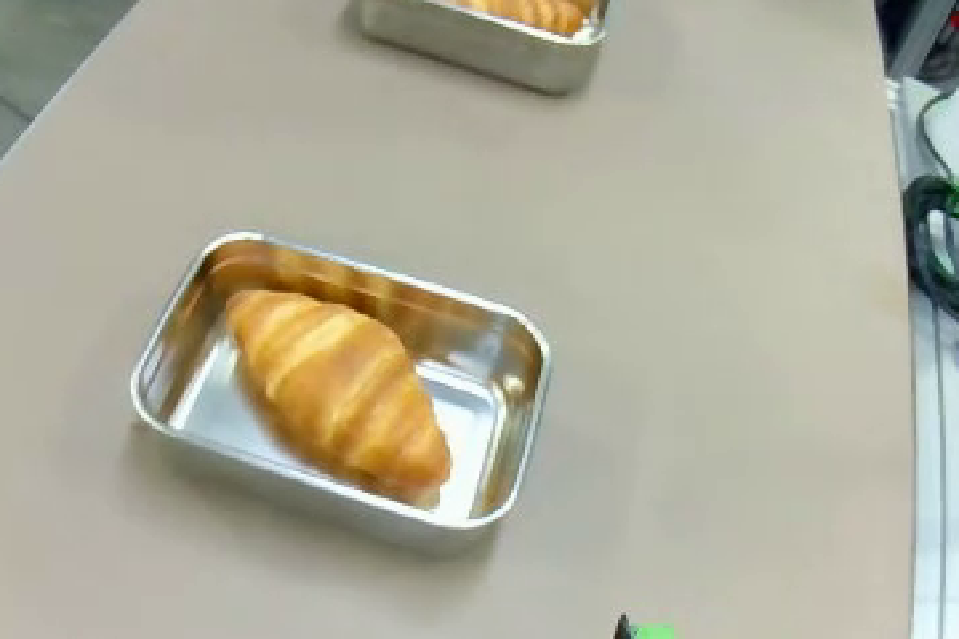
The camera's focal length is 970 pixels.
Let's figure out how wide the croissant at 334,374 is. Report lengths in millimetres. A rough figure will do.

The croissant at 334,374: about 72mm.

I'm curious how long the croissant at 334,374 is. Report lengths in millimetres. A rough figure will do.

I make the croissant at 334,374 about 129mm.

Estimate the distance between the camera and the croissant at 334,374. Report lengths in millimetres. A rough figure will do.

I'd estimate 467mm.

